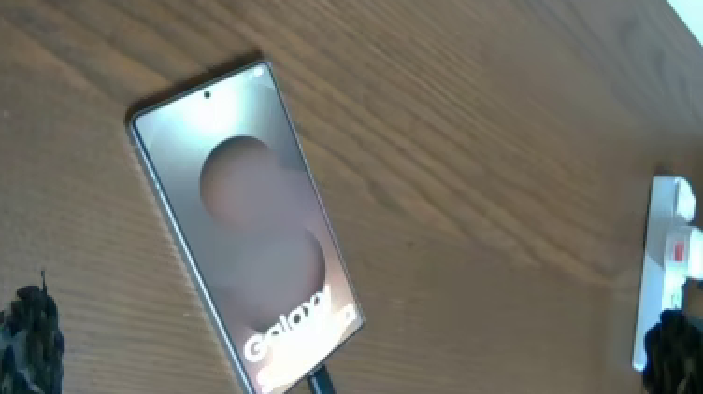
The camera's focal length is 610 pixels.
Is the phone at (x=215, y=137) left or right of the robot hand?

left

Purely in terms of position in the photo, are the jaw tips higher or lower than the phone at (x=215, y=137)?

lower

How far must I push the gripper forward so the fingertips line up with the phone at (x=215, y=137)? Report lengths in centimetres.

18.3

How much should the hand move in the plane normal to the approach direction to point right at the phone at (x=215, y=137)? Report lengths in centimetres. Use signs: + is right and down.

-7.1, 5.7

